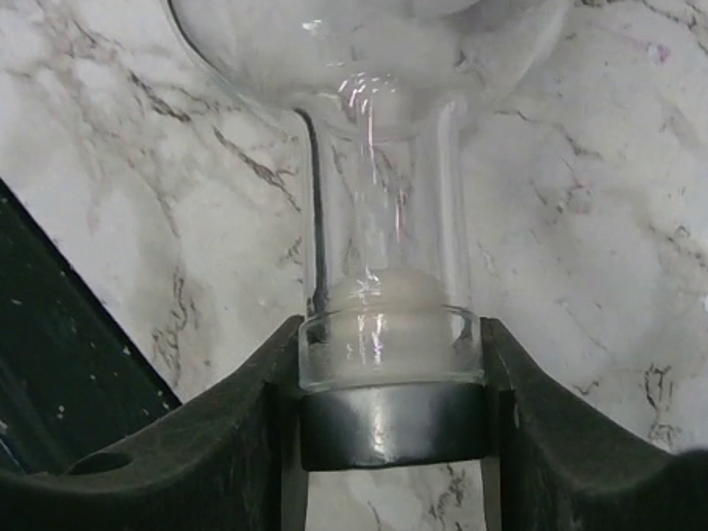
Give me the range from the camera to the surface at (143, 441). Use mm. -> 87
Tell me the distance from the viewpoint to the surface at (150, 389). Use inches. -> 9.9
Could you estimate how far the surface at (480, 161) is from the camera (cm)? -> 21.1
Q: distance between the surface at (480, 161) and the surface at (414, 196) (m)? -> 0.087
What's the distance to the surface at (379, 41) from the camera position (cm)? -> 13.6
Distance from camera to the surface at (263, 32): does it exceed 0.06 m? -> Yep.
